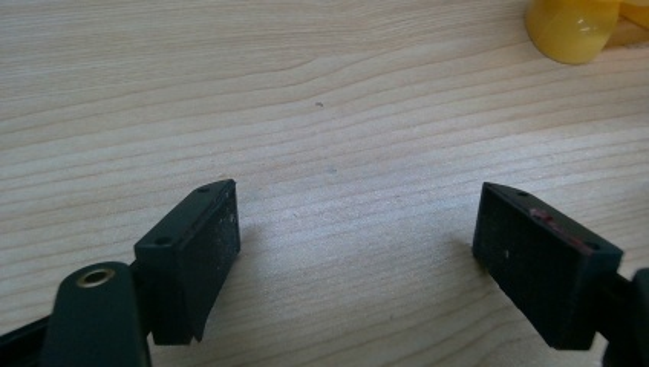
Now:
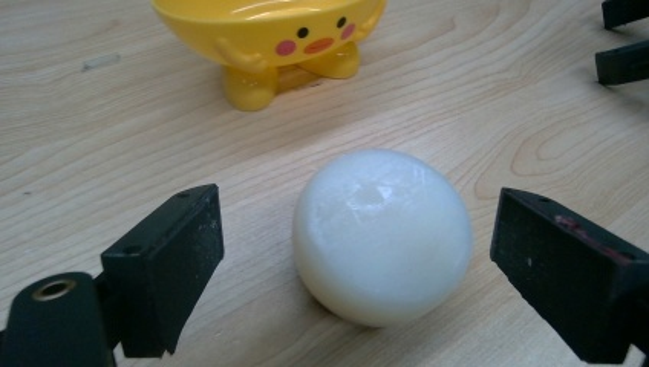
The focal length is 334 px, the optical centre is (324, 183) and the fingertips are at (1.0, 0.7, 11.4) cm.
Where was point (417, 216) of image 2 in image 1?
out of view
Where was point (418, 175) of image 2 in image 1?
out of view
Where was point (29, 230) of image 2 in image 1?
[326, 145]
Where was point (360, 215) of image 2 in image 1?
out of view
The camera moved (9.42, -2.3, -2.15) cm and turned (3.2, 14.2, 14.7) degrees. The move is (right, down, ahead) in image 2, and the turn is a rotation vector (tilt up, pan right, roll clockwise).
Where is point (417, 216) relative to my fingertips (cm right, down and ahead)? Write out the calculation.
Match in image 1: out of view, so can't triangulate
Depth ≈ 11.4 cm
Right of the camera = (x - centre x) · depth / focal length = (417 - 324) · 11.4 / 334 = 3.2 cm
Down from the camera = (y - centre y) · depth / focal length = (216 - 183) · 11.4 / 334 = 1.1 cm
From the fingertips = (right, down, depth) - fingertips = (3.2, 1.1, 11.4) - (1.0, 0.7, 11.4) = (2.2, 0.4, 0.0) cm
Between the fingers? maybe
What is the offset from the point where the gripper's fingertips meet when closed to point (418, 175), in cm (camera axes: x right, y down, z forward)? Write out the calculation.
Match in image 1: out of view, so can't triangulate
Depth ≈ 12.4 cm
Right of the camera = (x - centre x) · depth / focal length = (418 - 324) · 12.4 / 334 = 3.5 cm
Down from the camera = (y - centre y) · depth / focal length = (175 - 183) · 12.4 / 334 = -0.3 cm
From the fingertips = (right, down, depth) - fingertips = (3.5, -0.3, 12.4) - (1.0, 0.7, 11.4) = (2.5, -1.0, 1.0) cm
Between the fingers? maybe
